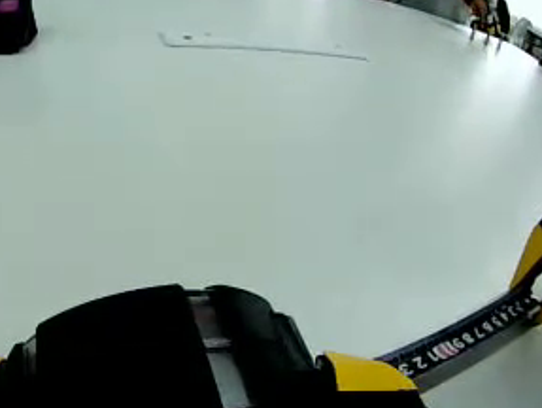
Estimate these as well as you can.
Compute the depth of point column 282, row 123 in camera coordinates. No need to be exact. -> 35 cm
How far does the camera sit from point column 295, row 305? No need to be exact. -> 20 cm
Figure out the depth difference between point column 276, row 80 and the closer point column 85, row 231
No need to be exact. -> 22 cm
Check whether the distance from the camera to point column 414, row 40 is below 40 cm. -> no
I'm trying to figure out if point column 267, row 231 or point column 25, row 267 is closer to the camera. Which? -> point column 25, row 267
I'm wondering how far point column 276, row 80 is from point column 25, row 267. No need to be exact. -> 33 cm
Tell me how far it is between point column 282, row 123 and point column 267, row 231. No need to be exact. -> 14 cm
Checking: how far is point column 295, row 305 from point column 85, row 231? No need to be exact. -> 12 cm
